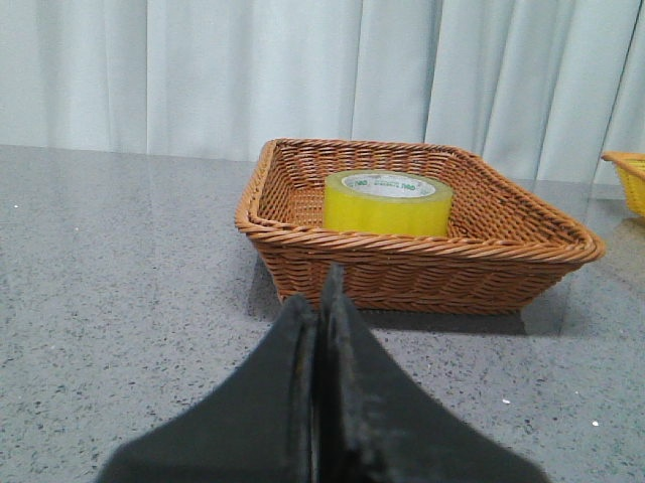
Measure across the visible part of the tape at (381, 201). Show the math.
Physical size ≈ 10.5 cm
Edge pixels: (325, 198), (450, 206)
Apparent size = √((450 − 325)² + (206 − 198)²) = 125 px
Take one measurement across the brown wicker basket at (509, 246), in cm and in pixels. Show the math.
Physical size ≈ 23.9 cm
Edge pixels: (236, 218), (597, 236)
Apparent size = √((597 − 236)² + (236 − 218)²) = 361 px
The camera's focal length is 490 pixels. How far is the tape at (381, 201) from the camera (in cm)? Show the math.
Depth = focal length × physical size ÷ apparent size = 490 × 10.5 ÷ 125 = 41.2 cm
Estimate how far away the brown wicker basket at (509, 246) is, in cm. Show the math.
Depth = focal length × physical size ÷ apparent size = 490 × 23.9 ÷ 361 = 32.4 cm
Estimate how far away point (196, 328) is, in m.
0.31
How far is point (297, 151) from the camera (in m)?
0.60
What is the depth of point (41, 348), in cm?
28.3
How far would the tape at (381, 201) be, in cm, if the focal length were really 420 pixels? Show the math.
Depth = focal length × physical size ÷ apparent size = 420 × 10.5 ÷ 125 = 35.3 cm
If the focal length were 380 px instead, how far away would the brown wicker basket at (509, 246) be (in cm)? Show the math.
Depth = focal length × physical size ÷ apparent size = 380 × 23.9 ÷ 361 = 25.2 cm
